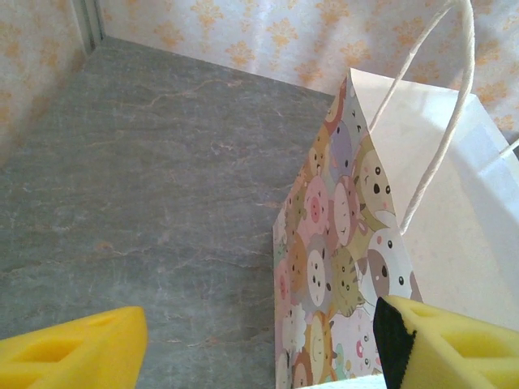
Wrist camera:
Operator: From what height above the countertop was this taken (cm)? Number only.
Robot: 40.3
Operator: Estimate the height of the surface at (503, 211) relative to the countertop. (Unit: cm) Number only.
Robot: 24.4
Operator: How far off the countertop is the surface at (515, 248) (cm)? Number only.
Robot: 24.1
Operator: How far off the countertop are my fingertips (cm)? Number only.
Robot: 30.8
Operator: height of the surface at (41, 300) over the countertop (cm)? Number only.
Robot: 0.0
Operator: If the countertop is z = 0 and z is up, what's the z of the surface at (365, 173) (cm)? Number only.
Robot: 25.3
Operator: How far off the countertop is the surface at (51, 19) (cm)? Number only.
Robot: 7.1
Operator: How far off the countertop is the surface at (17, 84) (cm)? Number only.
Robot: 3.4
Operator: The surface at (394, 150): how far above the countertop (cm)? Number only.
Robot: 19.5
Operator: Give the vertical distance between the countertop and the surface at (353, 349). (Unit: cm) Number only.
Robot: 19.0
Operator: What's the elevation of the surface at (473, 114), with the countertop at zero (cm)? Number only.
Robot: 26.2
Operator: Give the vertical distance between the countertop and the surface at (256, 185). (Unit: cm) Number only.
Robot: 0.0
